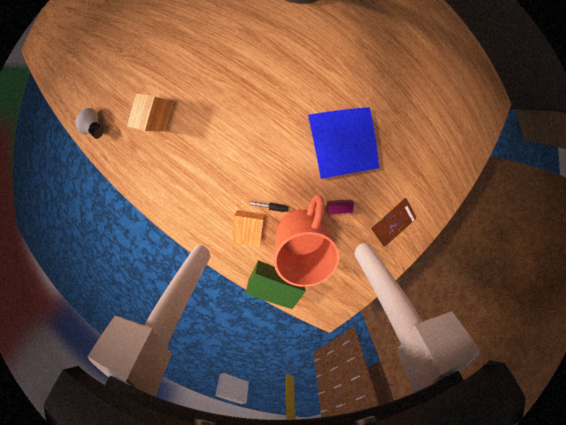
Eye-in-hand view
Input: Find the depth of the mug at (x=305, y=251). Answer in inches. Round it. Answer in JSON.
Output: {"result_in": 13}
Input: Find the depth of the tile at (x=344, y=142). Answer in inches. Round it. Answer in JSON.
Output: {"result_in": 10}
Input: Find the depth of the plug at (x=271, y=206). Answer in inches. Round it. Answer in JSON.
Output: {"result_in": 12}
